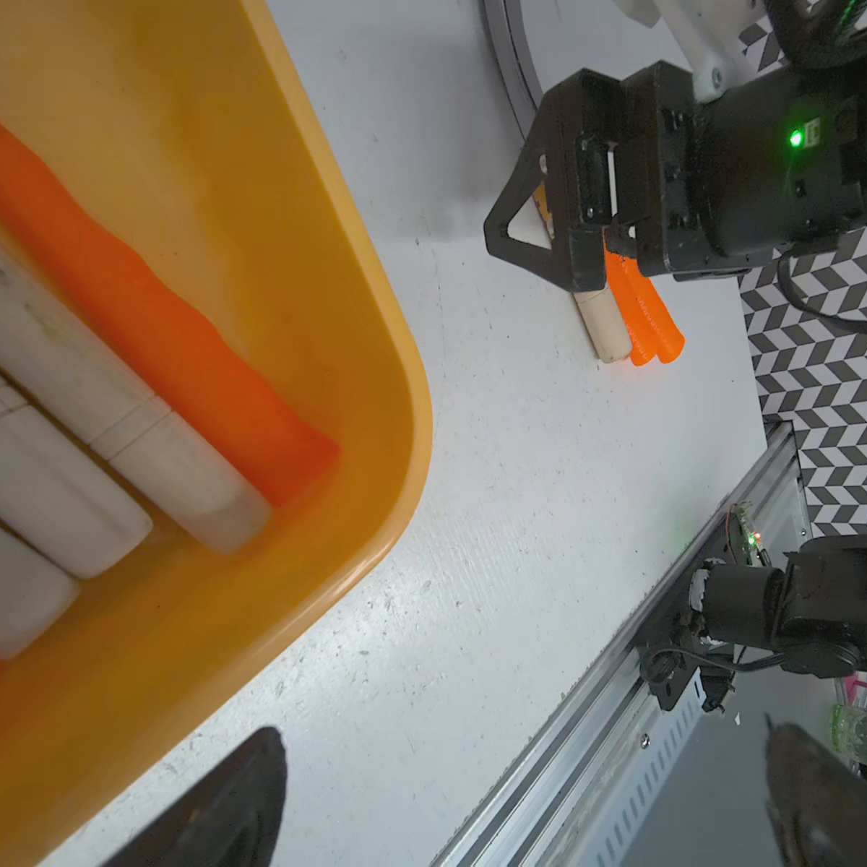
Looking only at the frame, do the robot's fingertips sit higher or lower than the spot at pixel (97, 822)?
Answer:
higher
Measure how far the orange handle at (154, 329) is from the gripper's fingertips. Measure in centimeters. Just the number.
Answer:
14
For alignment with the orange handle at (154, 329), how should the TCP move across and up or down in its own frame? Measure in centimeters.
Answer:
left by 10, up by 5
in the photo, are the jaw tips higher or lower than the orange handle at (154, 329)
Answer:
lower
